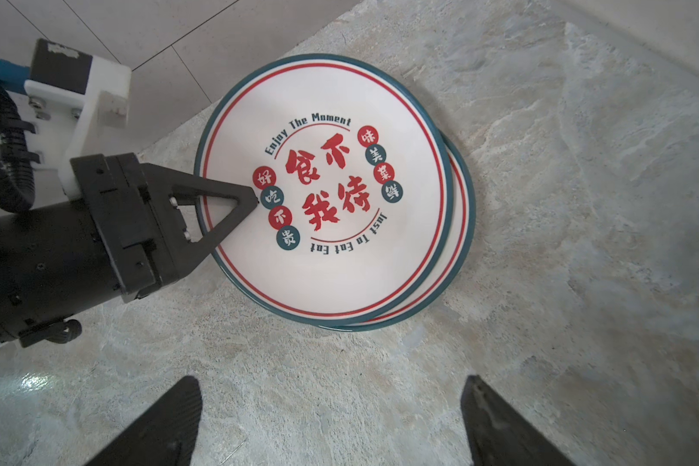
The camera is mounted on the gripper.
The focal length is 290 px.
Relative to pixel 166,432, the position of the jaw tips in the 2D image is higher.
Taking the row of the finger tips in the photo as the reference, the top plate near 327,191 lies above it.
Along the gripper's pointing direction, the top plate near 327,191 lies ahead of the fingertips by 6.4 in.
